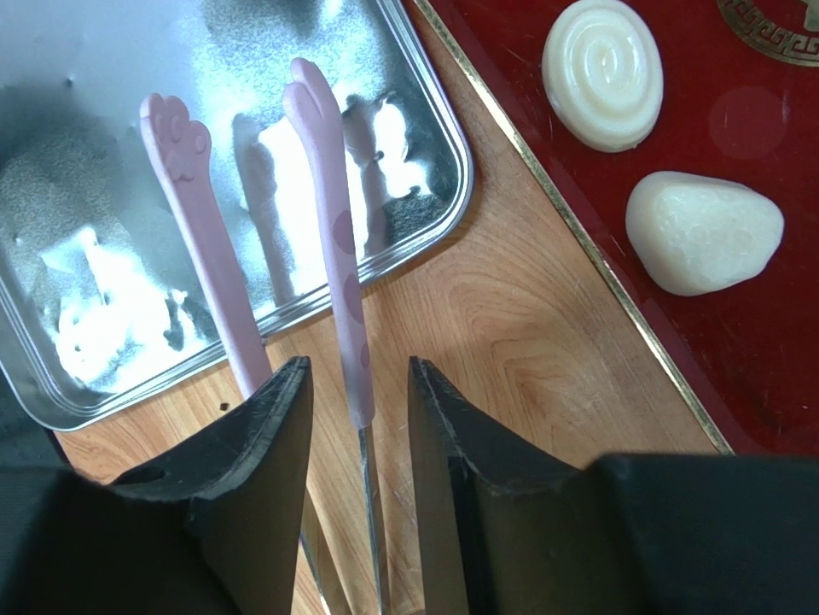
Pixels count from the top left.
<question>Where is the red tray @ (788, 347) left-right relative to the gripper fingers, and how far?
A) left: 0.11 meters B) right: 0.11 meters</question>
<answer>B) right: 0.11 meters</answer>
